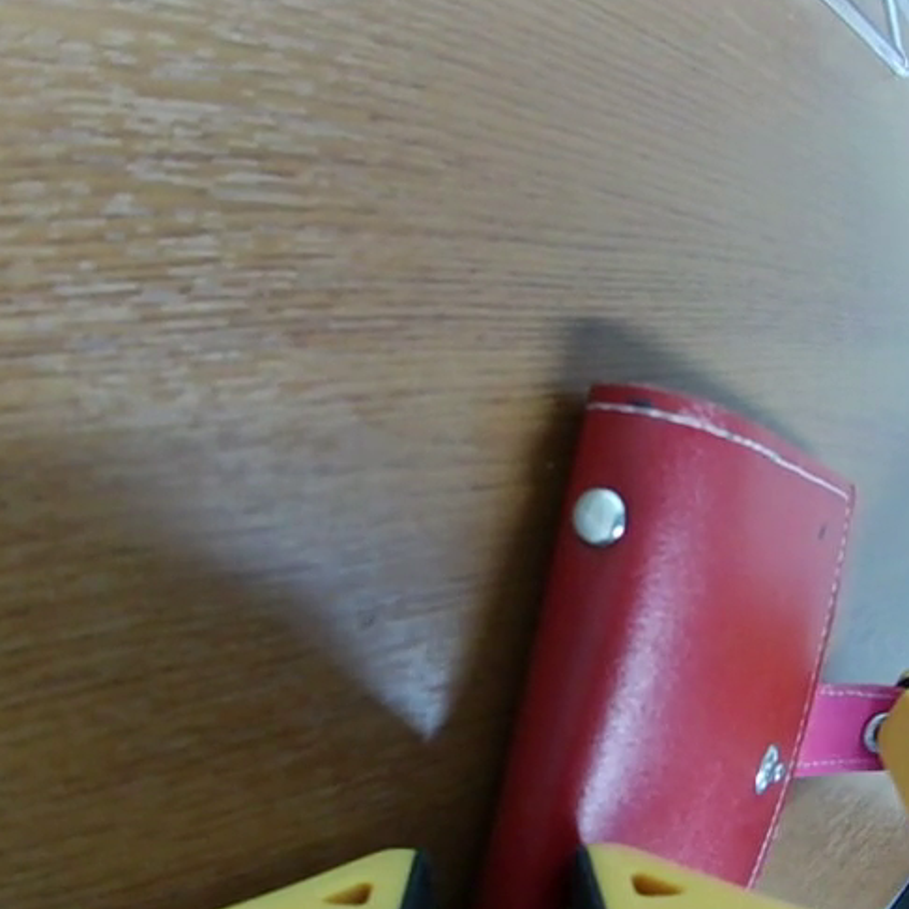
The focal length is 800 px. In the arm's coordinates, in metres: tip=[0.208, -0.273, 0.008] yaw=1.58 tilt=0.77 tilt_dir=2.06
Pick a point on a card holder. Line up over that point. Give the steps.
Card holder: pixel (678, 634)
Where the gripper would land: (526, 861)
Offset right in the image ≈ 0.014 m
Offset up in the image ≈ 0.030 m
Image right, in the arm's axes = (cos(yaw), sin(yaw)) = (cos(1.58), sin(1.58)) = (-0.009, 1.000)
Image up, in the arm's axes = (-sin(yaw), cos(yaw)) = (-1.000, -0.009)
Move = offset right × image right + offset up × image up = 0.014 × (-0.009, 1.000) + 0.030 × (-1.000, -0.009) = (-0.030, 0.014) m
Target = tip + move = (0.208, -0.273) + (-0.030, 0.014) = (0.178, -0.259) m
Distance to move = √((-0.030)² + 0.014²) = 0.033 m
Lined up already (within 0.02 m)? 0.033 ≥ 0.02, so no
